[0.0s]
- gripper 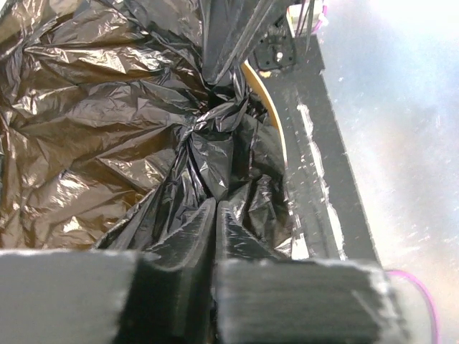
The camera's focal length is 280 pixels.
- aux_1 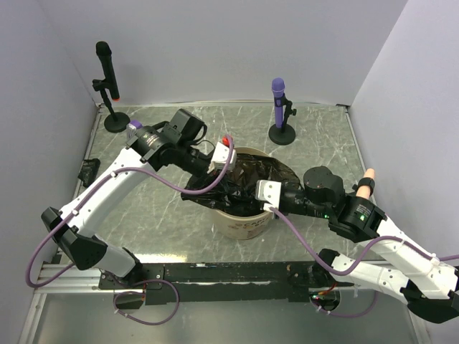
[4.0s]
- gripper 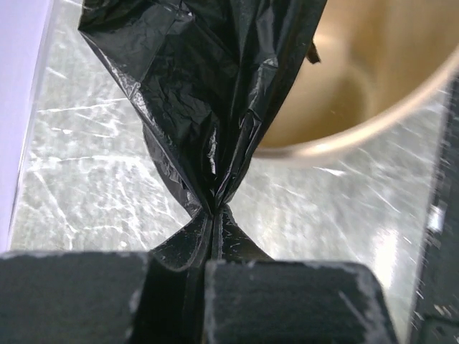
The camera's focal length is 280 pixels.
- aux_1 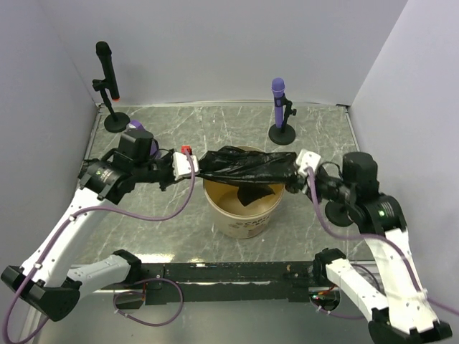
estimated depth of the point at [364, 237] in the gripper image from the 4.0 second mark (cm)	36.6
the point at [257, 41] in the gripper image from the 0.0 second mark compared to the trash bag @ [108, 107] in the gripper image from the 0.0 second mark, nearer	point at [257, 41] in the gripper image from the 0.0 second mark
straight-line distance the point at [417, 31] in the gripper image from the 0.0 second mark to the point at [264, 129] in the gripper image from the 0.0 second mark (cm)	51.2
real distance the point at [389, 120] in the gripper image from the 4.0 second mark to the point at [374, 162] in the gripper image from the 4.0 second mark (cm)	24.4
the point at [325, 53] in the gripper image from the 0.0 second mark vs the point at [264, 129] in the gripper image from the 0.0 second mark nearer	point at [264, 129] in the gripper image from the 0.0 second mark
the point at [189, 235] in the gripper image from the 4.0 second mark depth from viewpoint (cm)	9.5
